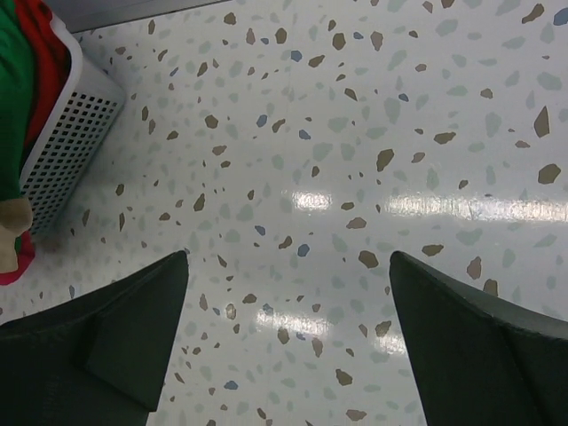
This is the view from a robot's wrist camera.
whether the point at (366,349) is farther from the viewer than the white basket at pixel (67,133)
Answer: no
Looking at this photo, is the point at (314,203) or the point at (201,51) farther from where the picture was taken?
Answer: point at (201,51)
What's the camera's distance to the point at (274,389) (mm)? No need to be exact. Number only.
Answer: 393
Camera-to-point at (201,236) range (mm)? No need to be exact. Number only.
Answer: 435
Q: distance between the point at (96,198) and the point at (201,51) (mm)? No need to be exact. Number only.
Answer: 260
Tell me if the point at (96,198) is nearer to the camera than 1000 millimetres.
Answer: yes
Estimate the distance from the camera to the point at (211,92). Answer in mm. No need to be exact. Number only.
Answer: 434
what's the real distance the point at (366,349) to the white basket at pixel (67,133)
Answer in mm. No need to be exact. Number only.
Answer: 437
